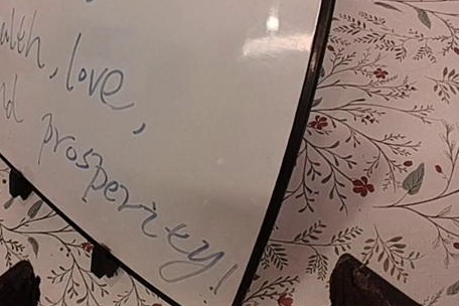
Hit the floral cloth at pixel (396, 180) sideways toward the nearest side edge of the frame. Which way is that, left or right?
Right.
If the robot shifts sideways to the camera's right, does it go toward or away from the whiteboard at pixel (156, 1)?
Away from.
